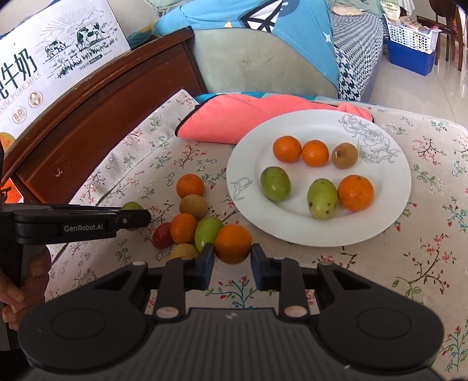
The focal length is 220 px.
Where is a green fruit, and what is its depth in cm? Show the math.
Location: (275, 181)
Edges: (273, 166), (278, 201)
Size in the image = √((278 - 273)² + (201 - 166)²) = 35 px
Actual size ≈ 3.4 cm
Distance = focal length · actual size / size in the image = 220 · 3.4 / 35 = 21.4 cm
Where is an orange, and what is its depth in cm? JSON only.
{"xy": [354, 189], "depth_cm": 16.2}
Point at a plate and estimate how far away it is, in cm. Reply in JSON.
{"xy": [382, 161], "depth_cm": 19.5}
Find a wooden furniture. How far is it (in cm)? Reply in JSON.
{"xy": [51, 160], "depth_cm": 27.5}
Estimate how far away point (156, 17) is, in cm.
57.2
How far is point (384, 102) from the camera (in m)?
0.808
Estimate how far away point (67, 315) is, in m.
0.044
